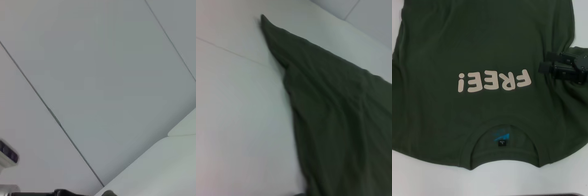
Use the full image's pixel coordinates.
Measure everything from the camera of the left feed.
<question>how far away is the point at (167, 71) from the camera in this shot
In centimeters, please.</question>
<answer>103 centimeters</answer>
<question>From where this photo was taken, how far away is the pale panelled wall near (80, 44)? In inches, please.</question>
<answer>38 inches</answer>
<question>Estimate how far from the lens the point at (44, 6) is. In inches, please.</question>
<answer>37 inches</answer>
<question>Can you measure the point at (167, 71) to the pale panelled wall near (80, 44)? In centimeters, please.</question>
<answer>26 centimeters</answer>
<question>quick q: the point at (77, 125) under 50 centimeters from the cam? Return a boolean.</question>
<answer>false</answer>
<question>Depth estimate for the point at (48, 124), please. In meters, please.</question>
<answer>0.92 meters</answer>
